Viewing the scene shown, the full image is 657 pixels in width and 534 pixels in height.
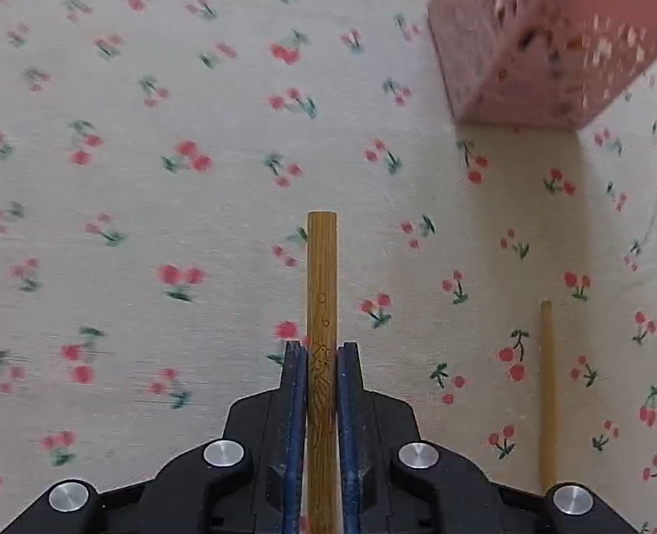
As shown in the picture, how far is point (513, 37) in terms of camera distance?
0.473 feet

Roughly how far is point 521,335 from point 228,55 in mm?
161

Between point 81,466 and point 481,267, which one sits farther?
point 481,267

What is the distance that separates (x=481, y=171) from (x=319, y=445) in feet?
0.428

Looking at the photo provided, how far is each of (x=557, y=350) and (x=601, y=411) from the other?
0.035 meters

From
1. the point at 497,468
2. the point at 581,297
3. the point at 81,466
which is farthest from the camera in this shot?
the point at 581,297

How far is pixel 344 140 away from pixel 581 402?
0.461 feet

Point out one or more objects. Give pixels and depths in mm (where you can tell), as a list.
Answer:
- cherry-print tablecloth (43, 163): 163 mm
- bamboo chopstick (323, 276)
- pink perforated holder (551, 35): 141 mm

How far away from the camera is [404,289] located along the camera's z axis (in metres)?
0.175

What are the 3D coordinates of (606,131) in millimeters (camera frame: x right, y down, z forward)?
(139, -66, 214)

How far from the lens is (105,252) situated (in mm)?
160

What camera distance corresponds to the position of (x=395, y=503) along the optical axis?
7.0 centimetres

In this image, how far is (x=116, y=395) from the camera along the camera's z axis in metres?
0.148

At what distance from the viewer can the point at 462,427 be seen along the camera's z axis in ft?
0.541

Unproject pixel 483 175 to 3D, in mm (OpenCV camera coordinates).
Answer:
(63, -37, 193)

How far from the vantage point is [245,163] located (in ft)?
0.580

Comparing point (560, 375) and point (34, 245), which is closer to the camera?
point (34, 245)

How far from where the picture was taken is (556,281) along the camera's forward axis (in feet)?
0.611
